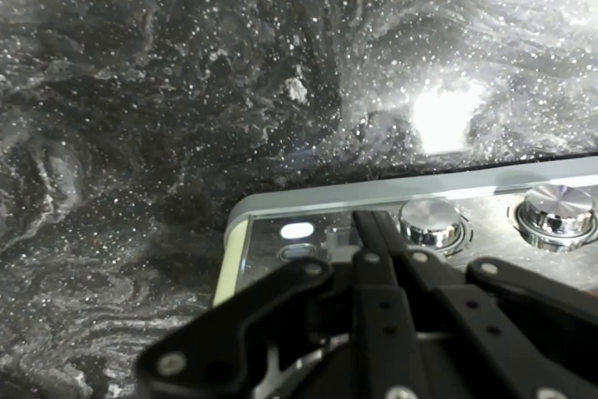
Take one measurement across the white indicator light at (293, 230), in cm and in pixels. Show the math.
Physical span ≈ 1.7 cm
Opposite edges: (279, 233), (314, 228)
Span in pixels = √((314 - 279)² + (233 - 228)²) = 35 px
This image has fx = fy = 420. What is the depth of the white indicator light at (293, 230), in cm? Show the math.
Depth = focal length · physical span / span in pixels = 420 · 1.7 / 35 = 20.4 cm
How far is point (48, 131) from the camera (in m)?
0.23
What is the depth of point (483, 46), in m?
0.20
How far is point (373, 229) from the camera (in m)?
0.15
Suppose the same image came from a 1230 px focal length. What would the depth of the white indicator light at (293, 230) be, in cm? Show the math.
Depth = focal length · physical span / span in pixels = 1230 · 1.7 / 35 = 59.7 cm
